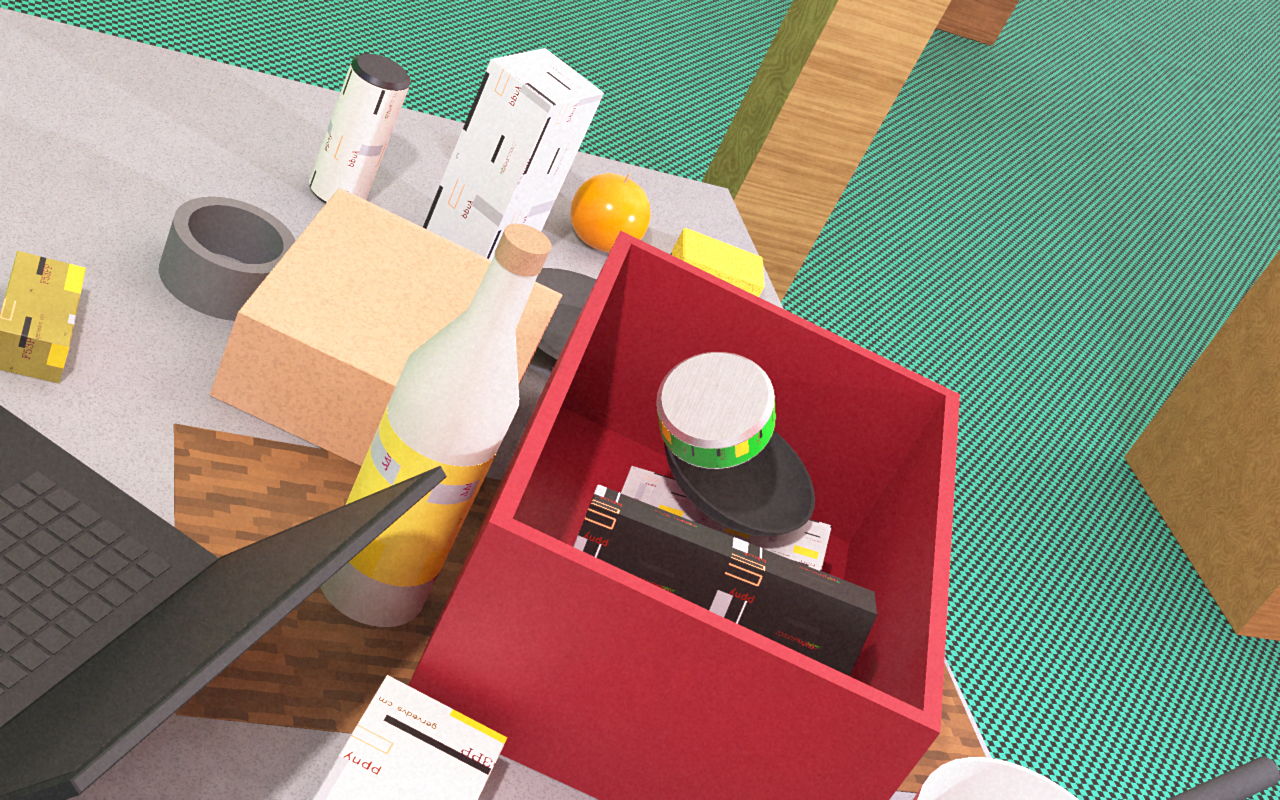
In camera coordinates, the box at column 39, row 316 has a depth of 121.1 centimetres.
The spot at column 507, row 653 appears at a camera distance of 107.3 centimetres.
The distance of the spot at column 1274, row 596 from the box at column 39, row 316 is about 215.5 centimetres.
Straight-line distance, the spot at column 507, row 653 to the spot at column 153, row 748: 21.7 centimetres.
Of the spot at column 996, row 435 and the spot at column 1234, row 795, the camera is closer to the spot at column 1234, row 795.
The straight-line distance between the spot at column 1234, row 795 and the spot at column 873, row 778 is 31.2 centimetres.
